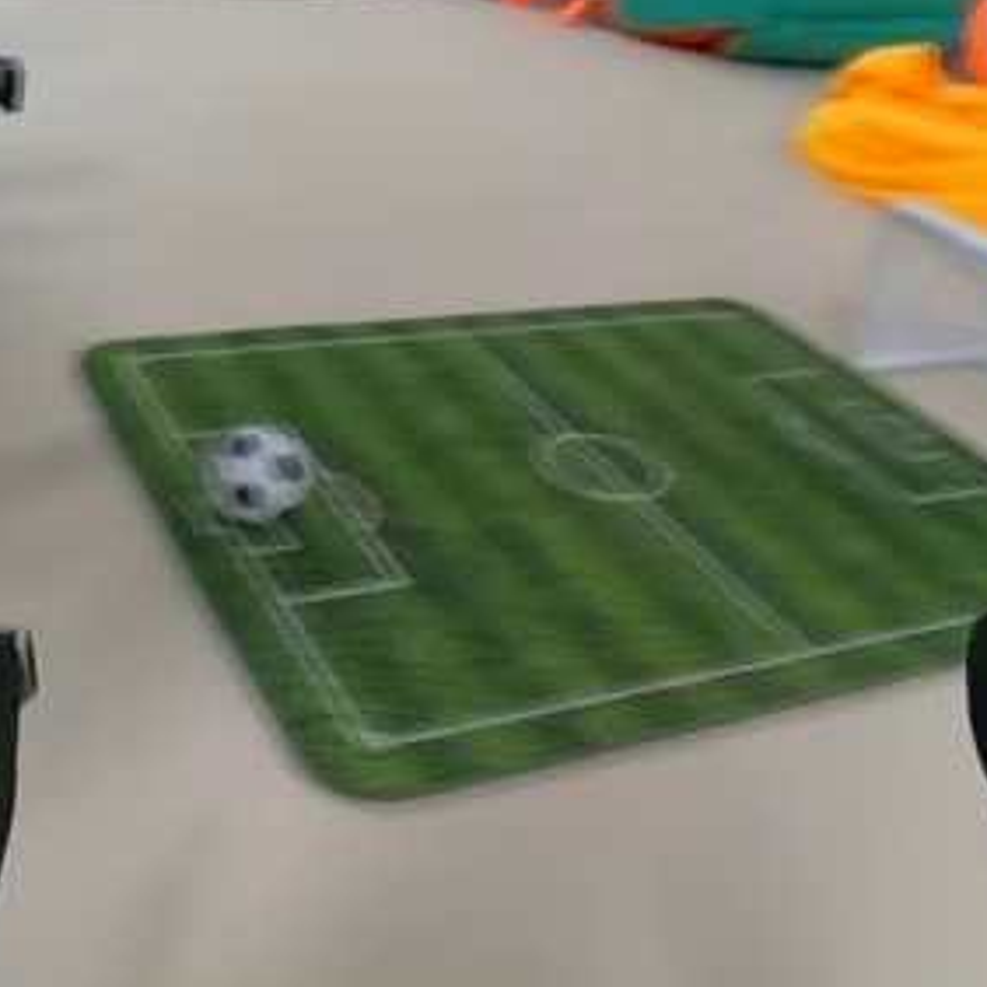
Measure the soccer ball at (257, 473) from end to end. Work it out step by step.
Actual span ~ 2.5 cm
Endpoints: (212, 489), (311, 456)
Apparent span = sqrt((311 - 212)**2 + (489 - 456)**2) = 104 px
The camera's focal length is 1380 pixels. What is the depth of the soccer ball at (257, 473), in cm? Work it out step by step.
Distance from the camera = focal length * actual span / apparent span = 1380 * 2.5 / 104 = 33.2 cm
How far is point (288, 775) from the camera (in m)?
0.26
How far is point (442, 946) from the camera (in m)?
0.22
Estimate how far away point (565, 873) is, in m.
0.24
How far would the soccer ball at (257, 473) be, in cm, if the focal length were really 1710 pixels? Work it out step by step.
Distance from the camera = focal length * actual span / apparent span = 1710 * 2.5 / 104 = 41.1 cm
